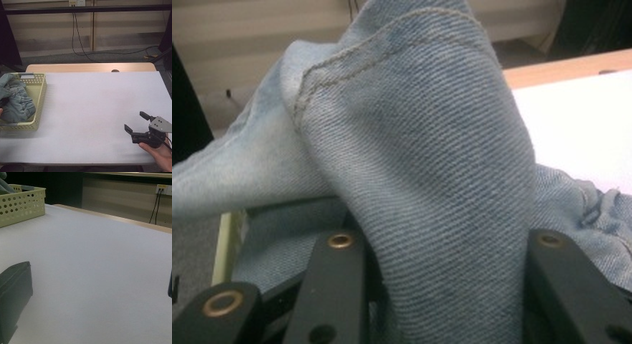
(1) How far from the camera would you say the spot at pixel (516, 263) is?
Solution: 0.067 meters or so.
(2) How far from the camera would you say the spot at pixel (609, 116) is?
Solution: 0.425 meters or so.
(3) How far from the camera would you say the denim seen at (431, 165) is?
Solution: 0.065 meters or so.
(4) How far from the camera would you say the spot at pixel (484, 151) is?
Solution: 0.066 meters or so.
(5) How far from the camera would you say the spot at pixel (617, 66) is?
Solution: 0.575 meters or so.
